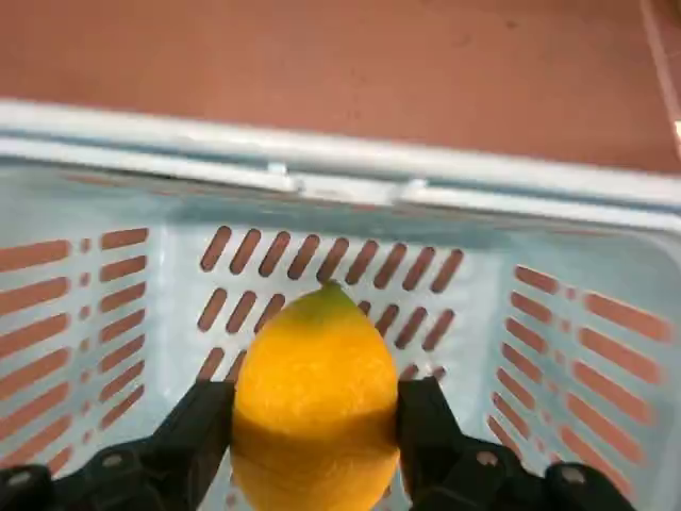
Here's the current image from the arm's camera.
The 3D distance between pixel <234, 310> and the yellow fruit seen at <314, 395> comes to 0.21 metres.
Of the two, pixel <250, 125> and the yellow fruit seen at <314, 395>, the one nearest the camera is the yellow fruit seen at <314, 395>.
The distance between the camera and pixel <234, 310> comes out to 0.32 metres.
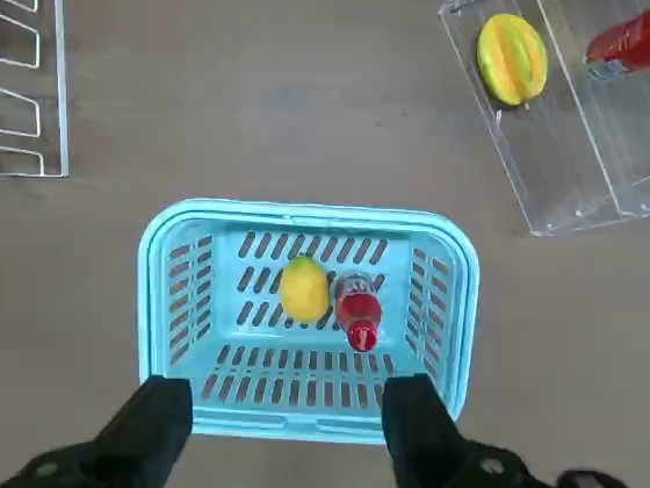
The 3D distance between pixel <515, 354> and the larger yellow fruit seen at <512, 61> comes to 0.38 metres.
Of the two, pixel <586, 404> and the larger yellow fruit seen at <512, 61>, the one nearest the camera is the larger yellow fruit seen at <512, 61>.
The distance between the camera and pixel <440, 234> comes out to 0.42 metres.
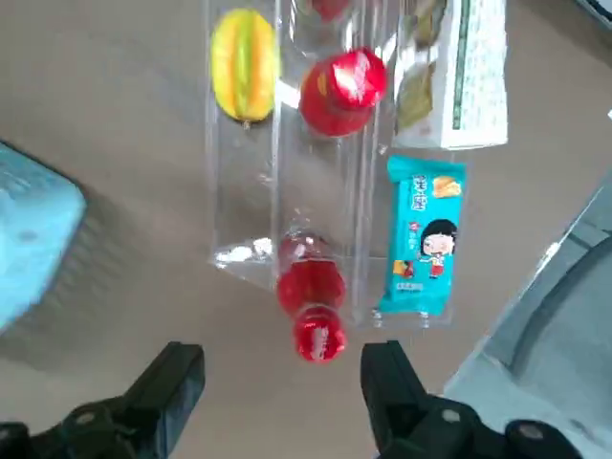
The 3D distance between pixel <528, 276> and the red bottle seen at <315, 287> comes to 0.39 metres.
Of the two, the red bottle seen at <315, 287> and pixel <88, 156>, the one nearest the camera is the red bottle seen at <315, 287>.
The distance between the camera and pixel <68, 147> comes out to 0.42 metres.
